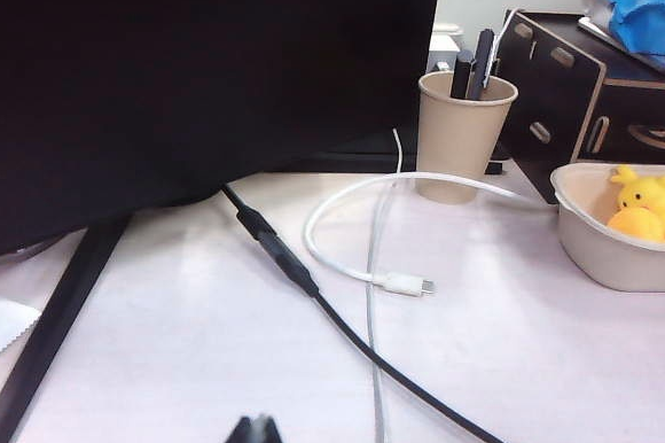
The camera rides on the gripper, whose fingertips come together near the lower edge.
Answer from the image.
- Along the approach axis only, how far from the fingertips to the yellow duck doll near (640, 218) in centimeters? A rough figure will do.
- 24 centimeters ahead.
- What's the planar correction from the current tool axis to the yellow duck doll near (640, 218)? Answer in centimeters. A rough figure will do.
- Move the gripper 22 centimeters to the right and 8 centimeters down.
